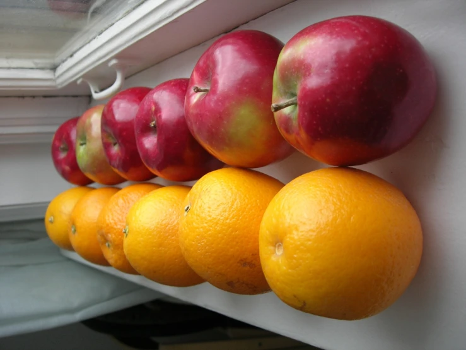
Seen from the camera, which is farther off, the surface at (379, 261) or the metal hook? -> the metal hook
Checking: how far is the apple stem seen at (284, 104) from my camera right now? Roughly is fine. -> 33 centimetres
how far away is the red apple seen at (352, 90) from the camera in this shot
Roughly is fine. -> 30 centimetres
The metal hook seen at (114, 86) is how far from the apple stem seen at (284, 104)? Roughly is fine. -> 23 centimetres
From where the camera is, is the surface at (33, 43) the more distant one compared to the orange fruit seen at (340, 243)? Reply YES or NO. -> YES
